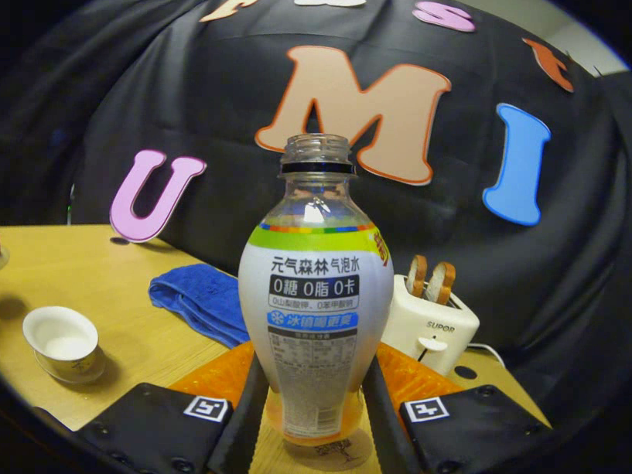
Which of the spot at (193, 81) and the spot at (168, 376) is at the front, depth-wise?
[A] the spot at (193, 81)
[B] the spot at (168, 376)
B
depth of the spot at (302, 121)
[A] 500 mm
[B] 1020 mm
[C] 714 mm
A
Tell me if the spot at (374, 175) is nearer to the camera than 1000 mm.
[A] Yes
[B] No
A
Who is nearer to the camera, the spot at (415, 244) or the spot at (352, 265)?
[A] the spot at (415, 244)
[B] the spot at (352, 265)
B
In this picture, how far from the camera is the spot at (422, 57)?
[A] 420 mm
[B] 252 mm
A
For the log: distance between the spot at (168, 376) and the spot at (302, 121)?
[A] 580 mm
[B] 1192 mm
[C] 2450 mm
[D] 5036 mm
A
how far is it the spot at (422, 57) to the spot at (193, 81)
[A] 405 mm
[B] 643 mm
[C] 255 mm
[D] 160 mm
B
